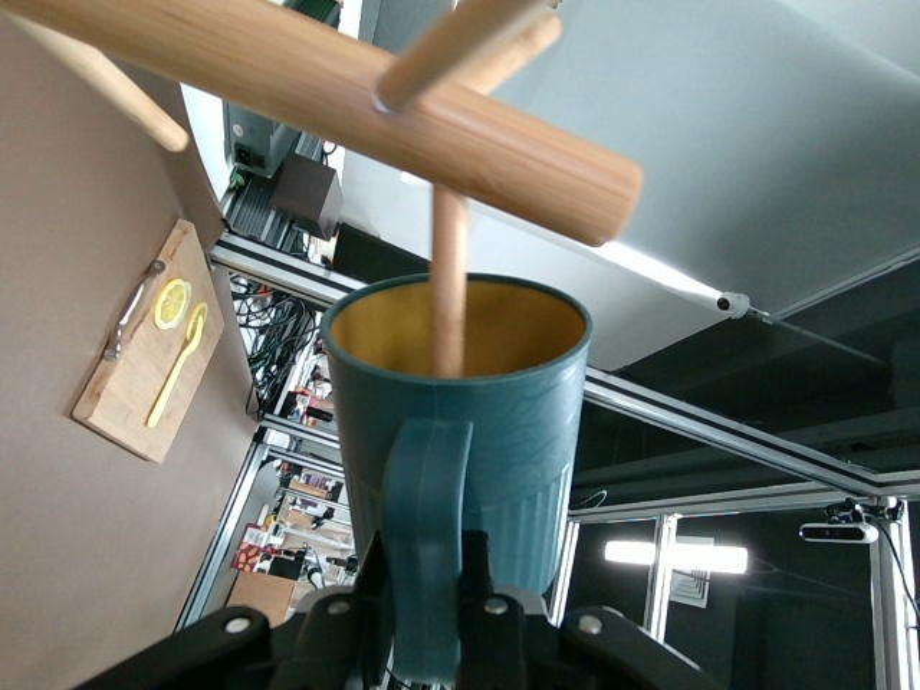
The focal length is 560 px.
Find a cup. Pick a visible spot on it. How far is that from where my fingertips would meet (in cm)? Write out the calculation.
Where the fingertips would meet: at (429, 561), depth ≈ 16.4 cm
Cup: at (446, 456), depth ≈ 12.8 cm
Forward = object depth - fingertip depth = 12.8 - 16.4 = -3.6 cm
Right of the fingertips ≈ 0.6 cm
Down from the fingertips ≈ -3.8 cm
Straight-line distance = √(forward² + right² + down²) = √((-3.6)² + 0.6² + (-3.8)²) = 5.3 cm
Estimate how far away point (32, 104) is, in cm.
34.4
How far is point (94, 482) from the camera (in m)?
0.650
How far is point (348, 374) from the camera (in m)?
0.143
